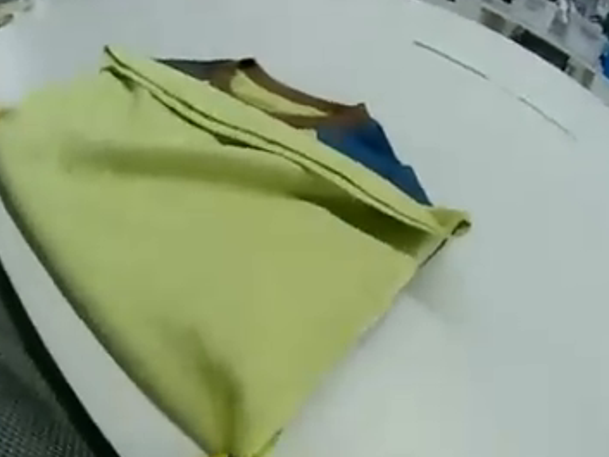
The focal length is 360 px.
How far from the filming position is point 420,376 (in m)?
0.141

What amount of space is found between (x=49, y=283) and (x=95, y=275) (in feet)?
0.102

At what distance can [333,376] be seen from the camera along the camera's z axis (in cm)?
13.7

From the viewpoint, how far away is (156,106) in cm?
24.8

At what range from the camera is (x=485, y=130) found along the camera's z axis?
1.050 ft

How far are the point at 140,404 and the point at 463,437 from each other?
133mm

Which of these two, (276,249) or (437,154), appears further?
(437,154)

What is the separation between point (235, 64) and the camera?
31.8 centimetres

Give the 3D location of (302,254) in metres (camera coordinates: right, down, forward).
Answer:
(-0.001, 0.012, 0.165)

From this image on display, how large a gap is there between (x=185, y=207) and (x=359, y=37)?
1.373ft

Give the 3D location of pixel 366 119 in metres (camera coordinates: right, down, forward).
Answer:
(0.047, -0.081, 0.259)

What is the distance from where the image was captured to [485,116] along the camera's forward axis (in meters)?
0.346

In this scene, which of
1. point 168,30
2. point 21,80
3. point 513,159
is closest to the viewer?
point 513,159

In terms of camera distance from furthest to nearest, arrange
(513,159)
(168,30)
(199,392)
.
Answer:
1. (168,30)
2. (513,159)
3. (199,392)

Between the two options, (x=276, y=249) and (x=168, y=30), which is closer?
(x=276, y=249)

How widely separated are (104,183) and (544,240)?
28.7 cm

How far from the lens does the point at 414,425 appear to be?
0.126 metres

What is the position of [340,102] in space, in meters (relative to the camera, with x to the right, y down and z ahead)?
(0.034, -0.108, 0.301)

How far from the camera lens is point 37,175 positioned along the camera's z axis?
0.188 m

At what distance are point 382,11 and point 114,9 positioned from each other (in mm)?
529

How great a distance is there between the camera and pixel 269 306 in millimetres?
144

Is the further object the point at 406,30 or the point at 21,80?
the point at 406,30

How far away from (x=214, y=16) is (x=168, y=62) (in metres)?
0.228
